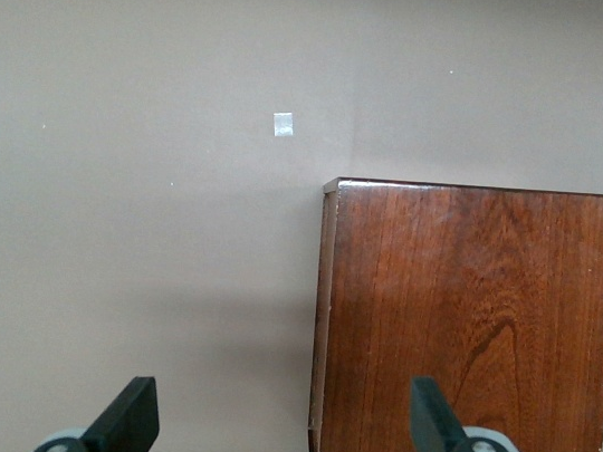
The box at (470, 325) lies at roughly three hundred seventy-nine millimetres from the camera.
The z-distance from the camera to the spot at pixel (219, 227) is five hundred seventy-nine millimetres.
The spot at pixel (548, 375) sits three hundred eighty-four millimetres from the camera.
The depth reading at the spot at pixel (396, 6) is five hundred sixty-eight millimetres.
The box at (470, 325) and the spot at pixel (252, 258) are two hundred ninety-eight millimetres apart.
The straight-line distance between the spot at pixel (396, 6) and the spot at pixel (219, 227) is three hundred sixty-nine millimetres.
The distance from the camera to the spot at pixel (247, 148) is five hundred seventy-four millimetres.
